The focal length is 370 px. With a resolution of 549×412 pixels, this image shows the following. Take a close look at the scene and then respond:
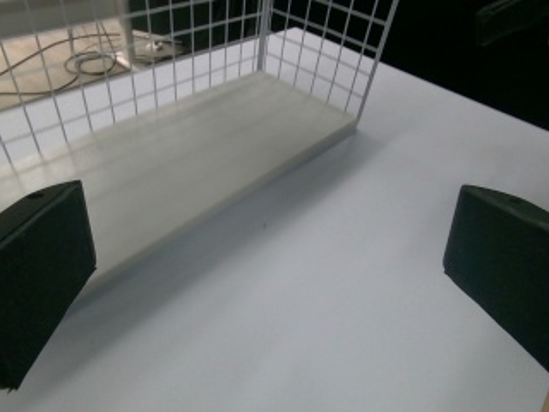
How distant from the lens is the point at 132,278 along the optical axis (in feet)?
0.82

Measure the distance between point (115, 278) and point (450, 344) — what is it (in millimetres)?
228

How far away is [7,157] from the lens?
0.32m

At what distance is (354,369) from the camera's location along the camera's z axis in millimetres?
230

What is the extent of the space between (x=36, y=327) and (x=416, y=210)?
33.0cm

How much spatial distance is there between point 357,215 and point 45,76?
6.247 feet

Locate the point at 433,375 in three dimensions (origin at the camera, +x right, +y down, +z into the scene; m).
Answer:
(0.097, 0.104, 0.236)

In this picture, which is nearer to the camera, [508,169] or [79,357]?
[79,357]

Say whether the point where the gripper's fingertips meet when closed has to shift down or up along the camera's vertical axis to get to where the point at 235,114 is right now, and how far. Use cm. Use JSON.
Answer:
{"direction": "up", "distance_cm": 10.1}

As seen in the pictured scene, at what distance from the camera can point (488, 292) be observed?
3.36 inches

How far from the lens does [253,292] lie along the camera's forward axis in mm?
258

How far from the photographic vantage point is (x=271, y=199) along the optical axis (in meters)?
0.33

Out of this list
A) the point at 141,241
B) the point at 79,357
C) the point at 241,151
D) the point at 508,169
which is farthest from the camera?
the point at 508,169

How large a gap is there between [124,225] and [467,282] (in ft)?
0.77

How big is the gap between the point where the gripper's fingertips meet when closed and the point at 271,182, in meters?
0.23

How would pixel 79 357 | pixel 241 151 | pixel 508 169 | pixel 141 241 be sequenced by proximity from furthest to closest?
pixel 508 169 → pixel 241 151 → pixel 141 241 → pixel 79 357

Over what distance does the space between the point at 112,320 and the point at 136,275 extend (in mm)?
35

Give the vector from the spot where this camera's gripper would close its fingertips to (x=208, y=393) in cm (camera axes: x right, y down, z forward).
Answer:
(-3.8, 10.3, 9.4)

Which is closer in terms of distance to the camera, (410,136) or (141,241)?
(141,241)

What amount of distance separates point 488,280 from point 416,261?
22.9cm

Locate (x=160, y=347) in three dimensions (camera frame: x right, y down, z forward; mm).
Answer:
(-69, 86, 220)

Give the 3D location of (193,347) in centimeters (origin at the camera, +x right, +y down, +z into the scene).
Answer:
(-5.0, 8.6, 22.3)

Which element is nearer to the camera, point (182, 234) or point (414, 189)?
point (182, 234)

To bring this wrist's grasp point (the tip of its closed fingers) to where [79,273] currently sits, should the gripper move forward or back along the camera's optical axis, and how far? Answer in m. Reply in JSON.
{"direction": "back", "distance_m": 0.030}

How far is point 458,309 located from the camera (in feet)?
0.91

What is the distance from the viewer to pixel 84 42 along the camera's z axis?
194.1cm

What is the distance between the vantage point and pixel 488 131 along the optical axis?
470mm
